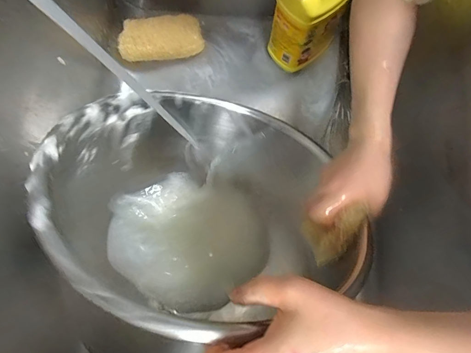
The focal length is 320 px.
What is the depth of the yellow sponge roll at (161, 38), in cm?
67.2
